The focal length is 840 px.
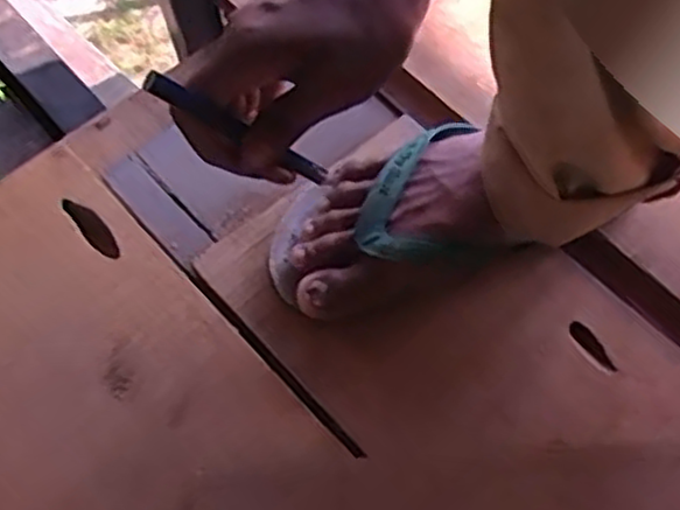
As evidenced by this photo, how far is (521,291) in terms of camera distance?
1.776ft

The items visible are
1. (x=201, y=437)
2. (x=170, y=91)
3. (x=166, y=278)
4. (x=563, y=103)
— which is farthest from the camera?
(x=166, y=278)

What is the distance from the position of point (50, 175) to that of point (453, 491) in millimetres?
335

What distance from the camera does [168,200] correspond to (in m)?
0.586

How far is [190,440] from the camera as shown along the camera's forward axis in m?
0.492

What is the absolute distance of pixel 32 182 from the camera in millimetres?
572

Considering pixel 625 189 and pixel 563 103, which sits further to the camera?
pixel 625 189

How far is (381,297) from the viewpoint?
0.518 m

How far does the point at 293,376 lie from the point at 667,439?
222mm

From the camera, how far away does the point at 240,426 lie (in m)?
0.495

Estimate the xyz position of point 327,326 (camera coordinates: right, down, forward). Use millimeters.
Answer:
(-8, 45, 526)

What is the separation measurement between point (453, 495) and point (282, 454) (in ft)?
0.323

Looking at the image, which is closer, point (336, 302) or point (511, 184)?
point (511, 184)

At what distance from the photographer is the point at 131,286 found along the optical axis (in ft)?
1.774

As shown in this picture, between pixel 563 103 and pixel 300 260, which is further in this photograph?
pixel 300 260

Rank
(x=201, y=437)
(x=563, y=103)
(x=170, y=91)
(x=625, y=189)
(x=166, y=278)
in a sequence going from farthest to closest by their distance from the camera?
(x=166, y=278), (x=201, y=437), (x=625, y=189), (x=170, y=91), (x=563, y=103)

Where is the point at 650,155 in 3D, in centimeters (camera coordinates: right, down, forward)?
(16.8, -5.4, 45.1)

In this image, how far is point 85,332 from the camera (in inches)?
20.80

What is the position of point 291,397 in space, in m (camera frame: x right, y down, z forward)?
(-0.030, 0.086, 0.506)

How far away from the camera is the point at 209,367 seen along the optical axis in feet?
1.697

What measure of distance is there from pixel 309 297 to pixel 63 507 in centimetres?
18.5

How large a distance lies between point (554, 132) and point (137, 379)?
0.294 meters

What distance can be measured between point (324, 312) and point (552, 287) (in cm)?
15.0
